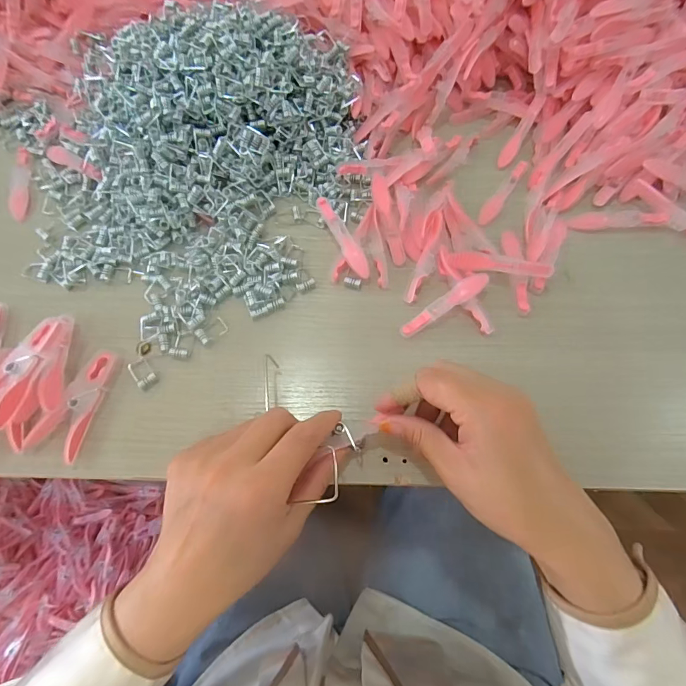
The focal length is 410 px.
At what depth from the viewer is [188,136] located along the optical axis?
34.5 centimetres

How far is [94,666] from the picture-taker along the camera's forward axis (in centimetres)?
21.7

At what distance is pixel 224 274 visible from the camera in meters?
0.33

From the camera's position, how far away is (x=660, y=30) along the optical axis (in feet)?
1.21

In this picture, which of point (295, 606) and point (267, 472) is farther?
point (295, 606)

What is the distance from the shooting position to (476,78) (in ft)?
1.31

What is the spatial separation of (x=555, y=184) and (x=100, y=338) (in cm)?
39.7

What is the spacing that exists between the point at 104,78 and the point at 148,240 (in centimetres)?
16.0

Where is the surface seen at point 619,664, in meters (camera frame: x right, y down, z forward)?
(0.143, 0.166, 0.214)

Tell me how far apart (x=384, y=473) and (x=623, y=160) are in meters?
0.33

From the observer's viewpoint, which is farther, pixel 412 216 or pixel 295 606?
pixel 295 606

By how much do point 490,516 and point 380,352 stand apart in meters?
0.14

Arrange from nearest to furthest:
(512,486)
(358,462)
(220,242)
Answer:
(512,486) < (358,462) < (220,242)

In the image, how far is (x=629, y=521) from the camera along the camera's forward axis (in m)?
0.95

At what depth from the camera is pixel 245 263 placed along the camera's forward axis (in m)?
0.33

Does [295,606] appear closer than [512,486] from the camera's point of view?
No

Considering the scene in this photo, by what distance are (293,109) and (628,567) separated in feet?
1.32

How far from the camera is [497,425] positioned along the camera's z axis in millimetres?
220

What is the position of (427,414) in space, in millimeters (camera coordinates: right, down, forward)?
(56, 47, 274)

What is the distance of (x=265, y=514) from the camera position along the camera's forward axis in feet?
0.72

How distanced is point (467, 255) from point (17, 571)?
2.655 ft

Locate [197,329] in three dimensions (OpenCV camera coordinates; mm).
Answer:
(-111, -10, 315)

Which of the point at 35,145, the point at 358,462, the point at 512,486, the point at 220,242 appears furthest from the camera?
the point at 35,145
